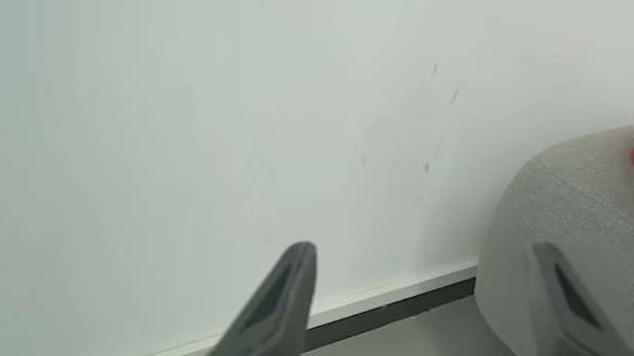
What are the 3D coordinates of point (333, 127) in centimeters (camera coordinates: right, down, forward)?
(2.1, -5.6, 59.7)

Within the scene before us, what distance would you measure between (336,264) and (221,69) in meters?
0.284

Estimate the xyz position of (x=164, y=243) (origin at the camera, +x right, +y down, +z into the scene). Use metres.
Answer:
(-0.157, 0.071, 0.581)

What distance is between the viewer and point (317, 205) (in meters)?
0.632

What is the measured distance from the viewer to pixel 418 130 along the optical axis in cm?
64.2

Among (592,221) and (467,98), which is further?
(467,98)

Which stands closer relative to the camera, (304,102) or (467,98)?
(304,102)

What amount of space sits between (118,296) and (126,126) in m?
0.188

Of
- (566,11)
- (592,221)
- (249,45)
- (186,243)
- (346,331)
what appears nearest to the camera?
(592,221)

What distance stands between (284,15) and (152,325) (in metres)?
0.368

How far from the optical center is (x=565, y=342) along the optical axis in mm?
77

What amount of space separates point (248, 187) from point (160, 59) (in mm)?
154

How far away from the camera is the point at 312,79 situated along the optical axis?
56.7 cm

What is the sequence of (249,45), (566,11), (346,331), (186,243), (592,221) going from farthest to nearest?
(346,331) → (566,11) → (186,243) → (249,45) → (592,221)

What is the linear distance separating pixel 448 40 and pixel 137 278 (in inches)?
17.10

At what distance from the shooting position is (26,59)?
1.552 ft

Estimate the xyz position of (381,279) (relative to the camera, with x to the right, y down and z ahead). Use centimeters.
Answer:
(9.2, 14.2, 72.0)

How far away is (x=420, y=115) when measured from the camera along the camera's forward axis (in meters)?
0.634

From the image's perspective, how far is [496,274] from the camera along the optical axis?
0.580 metres

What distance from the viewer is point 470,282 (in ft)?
2.571

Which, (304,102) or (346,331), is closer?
(304,102)

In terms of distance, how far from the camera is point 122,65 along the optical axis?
499 millimetres

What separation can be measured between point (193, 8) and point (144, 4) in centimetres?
3.9
